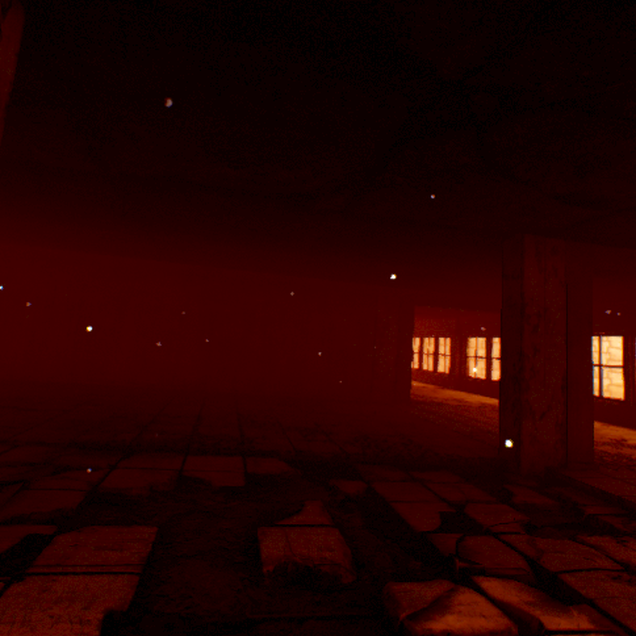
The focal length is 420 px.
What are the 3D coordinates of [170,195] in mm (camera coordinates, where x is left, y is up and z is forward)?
(1668, 1399, 4591)

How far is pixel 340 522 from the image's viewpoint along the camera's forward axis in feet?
10.1

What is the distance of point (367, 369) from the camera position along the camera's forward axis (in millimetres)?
9779

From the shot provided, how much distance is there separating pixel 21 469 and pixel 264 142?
127 inches

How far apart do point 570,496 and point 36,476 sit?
4674 mm

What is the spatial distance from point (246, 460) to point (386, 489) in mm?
1356

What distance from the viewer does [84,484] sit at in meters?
3.19

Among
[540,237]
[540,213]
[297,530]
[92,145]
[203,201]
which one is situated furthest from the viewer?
[540,237]

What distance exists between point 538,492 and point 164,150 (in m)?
4.86

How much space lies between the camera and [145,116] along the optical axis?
10.1 feet

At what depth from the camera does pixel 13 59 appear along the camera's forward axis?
1945 mm

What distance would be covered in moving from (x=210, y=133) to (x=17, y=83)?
52.0 inches

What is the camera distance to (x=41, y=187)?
4640mm

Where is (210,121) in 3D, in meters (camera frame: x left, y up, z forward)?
(0.82, 1.51, 3.07)

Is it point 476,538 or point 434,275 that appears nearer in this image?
point 476,538

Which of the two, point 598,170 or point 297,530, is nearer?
point 297,530

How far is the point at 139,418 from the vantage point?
550 cm

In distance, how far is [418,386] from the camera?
1538cm

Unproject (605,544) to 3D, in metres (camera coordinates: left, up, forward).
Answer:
(-1.96, -1.53, 3.07)

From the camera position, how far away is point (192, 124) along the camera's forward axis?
10.3 ft

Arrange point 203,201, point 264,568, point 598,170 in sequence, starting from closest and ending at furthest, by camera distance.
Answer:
point 264,568
point 598,170
point 203,201

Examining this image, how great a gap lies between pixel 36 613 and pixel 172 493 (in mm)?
1579
